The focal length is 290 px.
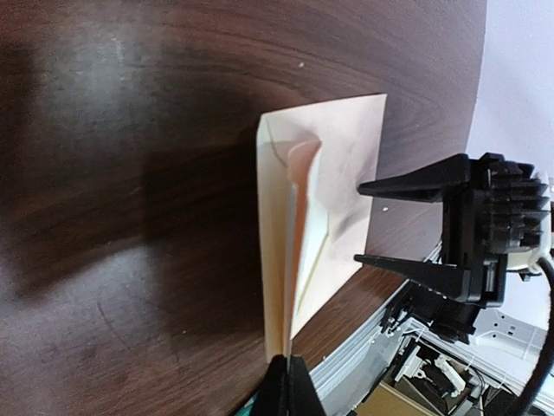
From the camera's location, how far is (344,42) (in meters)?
0.14

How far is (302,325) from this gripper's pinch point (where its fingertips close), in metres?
0.14

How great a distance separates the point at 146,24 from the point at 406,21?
0.20 metres

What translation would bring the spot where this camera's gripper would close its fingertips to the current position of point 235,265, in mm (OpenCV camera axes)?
(-26, -28, 53)

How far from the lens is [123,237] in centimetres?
9.7

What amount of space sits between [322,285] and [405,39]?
0.21 meters

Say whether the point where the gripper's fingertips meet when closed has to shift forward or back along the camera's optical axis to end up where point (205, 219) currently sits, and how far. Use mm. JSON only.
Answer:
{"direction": "forward", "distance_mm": 29}

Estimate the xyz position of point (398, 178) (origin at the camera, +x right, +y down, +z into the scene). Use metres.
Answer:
(0.077, -0.025, 0.185)

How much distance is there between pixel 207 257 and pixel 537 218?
0.14 m

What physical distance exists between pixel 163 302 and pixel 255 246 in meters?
0.06

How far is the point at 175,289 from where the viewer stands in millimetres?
124

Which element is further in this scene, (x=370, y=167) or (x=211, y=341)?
(x=370, y=167)

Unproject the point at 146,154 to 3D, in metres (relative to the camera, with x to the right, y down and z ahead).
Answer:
(-0.048, -0.022, 0.092)

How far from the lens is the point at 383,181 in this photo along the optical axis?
190 millimetres

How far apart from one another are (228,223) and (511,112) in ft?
1.88

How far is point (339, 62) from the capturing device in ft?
0.47

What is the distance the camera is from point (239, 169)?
125mm

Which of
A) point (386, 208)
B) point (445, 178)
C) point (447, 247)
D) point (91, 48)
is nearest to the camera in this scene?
point (91, 48)

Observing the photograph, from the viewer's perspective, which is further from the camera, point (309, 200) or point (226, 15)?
point (309, 200)

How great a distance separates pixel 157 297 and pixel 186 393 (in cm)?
8.6

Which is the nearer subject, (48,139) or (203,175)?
(48,139)

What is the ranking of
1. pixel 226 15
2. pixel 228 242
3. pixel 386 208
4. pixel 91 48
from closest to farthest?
1. pixel 91 48
2. pixel 226 15
3. pixel 228 242
4. pixel 386 208

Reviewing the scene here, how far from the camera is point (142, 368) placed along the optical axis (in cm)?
12.4

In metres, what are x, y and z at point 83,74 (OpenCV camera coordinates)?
(-0.060, -0.043, 0.066)

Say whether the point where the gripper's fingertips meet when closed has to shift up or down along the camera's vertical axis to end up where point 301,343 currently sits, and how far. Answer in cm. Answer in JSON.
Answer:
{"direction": "down", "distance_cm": 6.1}

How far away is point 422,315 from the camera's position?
461 mm

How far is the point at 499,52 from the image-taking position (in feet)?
1.28
